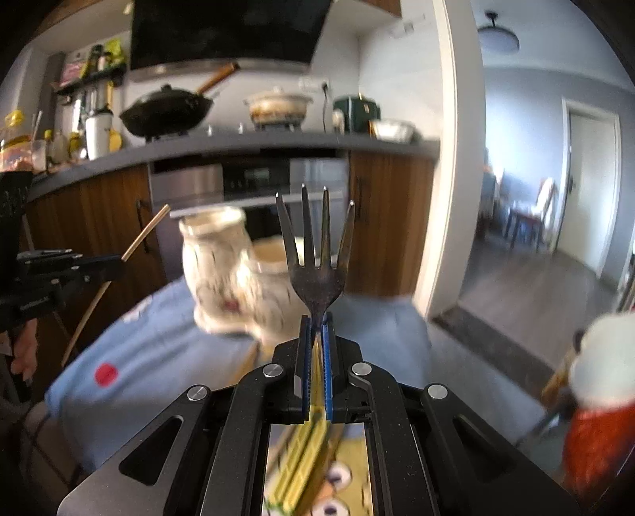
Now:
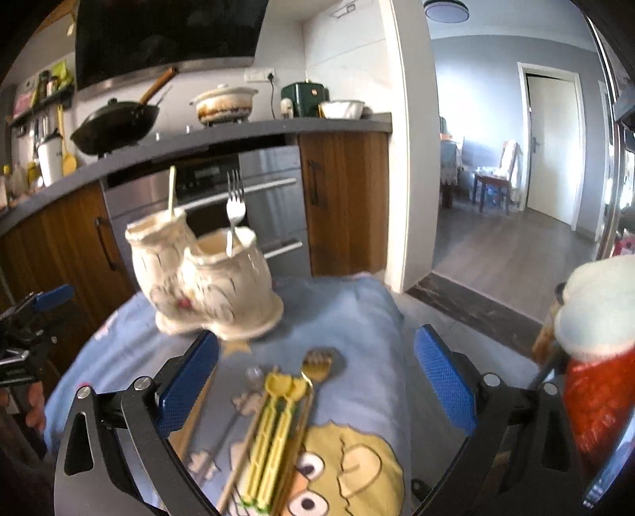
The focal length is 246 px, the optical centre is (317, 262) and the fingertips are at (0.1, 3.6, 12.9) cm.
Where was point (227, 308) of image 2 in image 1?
[278, 317]
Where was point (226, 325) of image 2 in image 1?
[272, 332]
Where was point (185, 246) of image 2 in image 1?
[242, 249]
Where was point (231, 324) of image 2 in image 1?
[278, 333]
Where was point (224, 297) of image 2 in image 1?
[277, 306]
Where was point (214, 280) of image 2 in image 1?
[270, 289]
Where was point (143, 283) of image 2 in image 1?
[190, 277]
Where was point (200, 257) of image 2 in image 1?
[258, 263]
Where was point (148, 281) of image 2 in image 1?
[197, 276]
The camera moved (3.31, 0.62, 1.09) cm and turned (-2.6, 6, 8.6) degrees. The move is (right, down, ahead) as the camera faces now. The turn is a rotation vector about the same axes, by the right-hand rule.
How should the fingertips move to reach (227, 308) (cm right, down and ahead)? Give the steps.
Same point in image 1: (278, 317)
Lens distortion: too large to triangulate
Depth: about 23.7 cm
Right of the camera: about -9.3 cm
Down from the camera: about 4.7 cm
From the fingertips = (right, down, depth) - fingertips = (-9.3, 4.7, 23.7) - (0.1, 3.6, 12.9) = (-9.4, 1.1, 10.8) cm
Between the fingers? no
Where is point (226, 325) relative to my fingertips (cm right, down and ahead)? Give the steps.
Same point in image 1: (272, 332)
Lens distortion: too large to triangulate
Depth: about 25.4 cm
Right of the camera: about -10.2 cm
Down from the camera: about 7.1 cm
From the fingertips = (right, down, depth) - fingertips = (-10.2, 7.1, 25.4) - (0.1, 3.6, 12.9) = (-10.3, 3.5, 12.5) cm
Between the fingers? no
